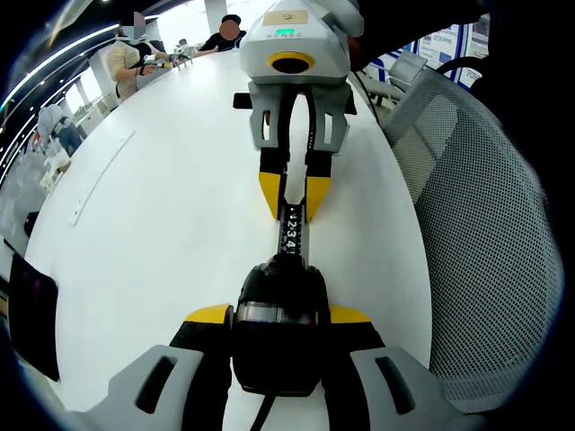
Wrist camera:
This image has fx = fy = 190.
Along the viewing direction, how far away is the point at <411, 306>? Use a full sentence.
Relative to the camera, the point at <411, 306> sits at a depth of 5.8 inches.
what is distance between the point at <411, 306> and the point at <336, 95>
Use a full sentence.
The Euclidean distance from the point at <411, 306> to the point at <336, 95> measures 8.3 inches.
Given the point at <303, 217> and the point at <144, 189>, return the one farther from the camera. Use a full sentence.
Given the point at <303, 217> and the point at <144, 189>, the farther one from the lens is the point at <144, 189>.
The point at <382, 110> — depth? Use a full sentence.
The point at <382, 110> lies at roughly 59.8 inches from the camera.
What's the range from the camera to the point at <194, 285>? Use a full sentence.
The point at <194, 285> appears at a camera distance of 6.4 inches.
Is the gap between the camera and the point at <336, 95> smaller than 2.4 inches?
no
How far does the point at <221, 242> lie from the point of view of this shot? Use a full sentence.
The point at <221, 242> sits 7.4 inches from the camera.
